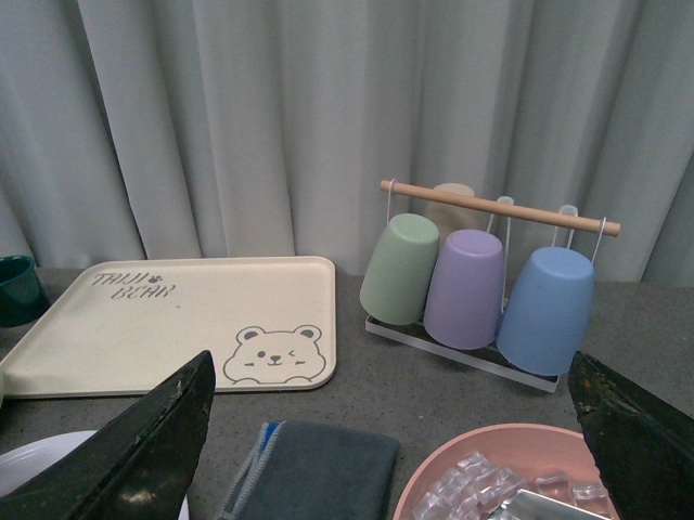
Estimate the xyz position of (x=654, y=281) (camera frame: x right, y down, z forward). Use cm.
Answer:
(47.2, 2.4, 65.8)

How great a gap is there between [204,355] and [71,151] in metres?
0.605

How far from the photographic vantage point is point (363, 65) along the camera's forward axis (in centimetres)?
51.0

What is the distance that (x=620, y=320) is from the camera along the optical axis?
57.2 centimetres

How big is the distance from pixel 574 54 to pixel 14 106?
27.57 inches

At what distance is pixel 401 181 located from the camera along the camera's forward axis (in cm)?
60.0

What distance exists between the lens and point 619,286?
0.645m

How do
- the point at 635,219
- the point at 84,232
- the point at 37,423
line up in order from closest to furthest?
the point at 37,423
the point at 635,219
the point at 84,232

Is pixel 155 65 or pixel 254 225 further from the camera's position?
pixel 254 225

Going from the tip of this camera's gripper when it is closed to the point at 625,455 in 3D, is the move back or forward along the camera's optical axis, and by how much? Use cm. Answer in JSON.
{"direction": "back", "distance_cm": 1.8}

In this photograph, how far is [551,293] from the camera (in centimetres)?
37.4

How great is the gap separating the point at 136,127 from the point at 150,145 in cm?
2.7

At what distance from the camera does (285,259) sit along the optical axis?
68.2cm

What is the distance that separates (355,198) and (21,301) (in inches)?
18.18

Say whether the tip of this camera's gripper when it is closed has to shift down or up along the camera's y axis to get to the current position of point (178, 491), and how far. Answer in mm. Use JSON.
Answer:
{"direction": "down", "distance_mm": 22}

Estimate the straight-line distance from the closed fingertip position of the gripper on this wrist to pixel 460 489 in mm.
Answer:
238

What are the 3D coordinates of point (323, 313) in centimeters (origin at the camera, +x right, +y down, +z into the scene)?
(-3.2, 6.5, 57.8)

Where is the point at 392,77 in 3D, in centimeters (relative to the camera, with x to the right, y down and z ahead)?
(5.4, -23.0, 52.5)

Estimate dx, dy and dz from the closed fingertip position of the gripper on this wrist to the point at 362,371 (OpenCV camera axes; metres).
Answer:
(0.009, 0.097, 0.388)

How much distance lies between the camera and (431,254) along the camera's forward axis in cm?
43.2

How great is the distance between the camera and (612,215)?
2.051 ft

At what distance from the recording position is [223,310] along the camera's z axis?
58.5cm

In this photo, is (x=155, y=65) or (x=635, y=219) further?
(x=635, y=219)

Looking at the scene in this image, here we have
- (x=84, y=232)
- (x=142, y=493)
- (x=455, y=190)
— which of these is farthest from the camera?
(x=84, y=232)

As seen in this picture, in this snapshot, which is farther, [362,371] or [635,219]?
[635,219]

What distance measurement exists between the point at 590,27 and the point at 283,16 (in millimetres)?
357

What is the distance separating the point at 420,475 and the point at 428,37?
489mm
